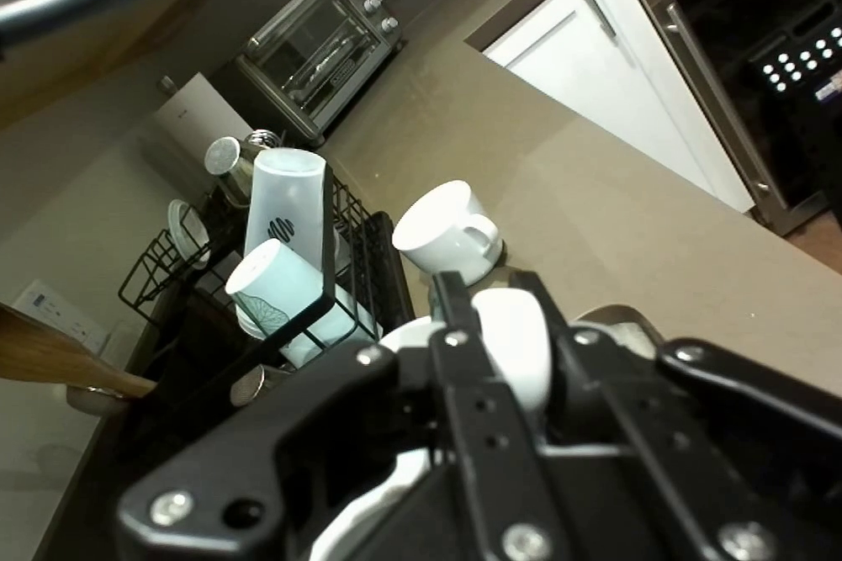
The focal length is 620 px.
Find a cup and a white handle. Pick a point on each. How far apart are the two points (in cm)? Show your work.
Cup: at (447, 238), depth ≈ 55.0 cm
White handle: at (478, 223), depth ≈ 54.2 cm
Gap in the image plane ≈ 2.9 cm
Depth gap = 55.0 - 54.2 = 0.8 cm
Distance = sqrt(gap in the image plane^2 + depth gap^2) = sqrt(2.9^2 + 0.8^2) = 3.0 cm
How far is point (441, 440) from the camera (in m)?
0.090
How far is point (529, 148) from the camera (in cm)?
71.2
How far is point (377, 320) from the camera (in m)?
0.612
